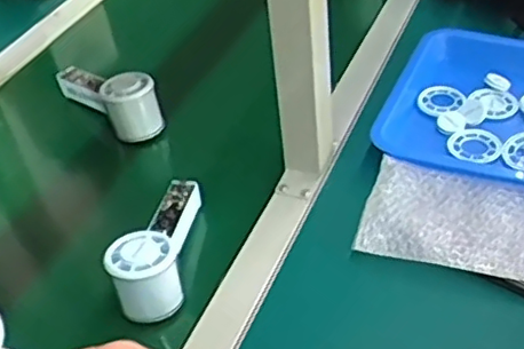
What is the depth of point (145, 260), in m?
0.59
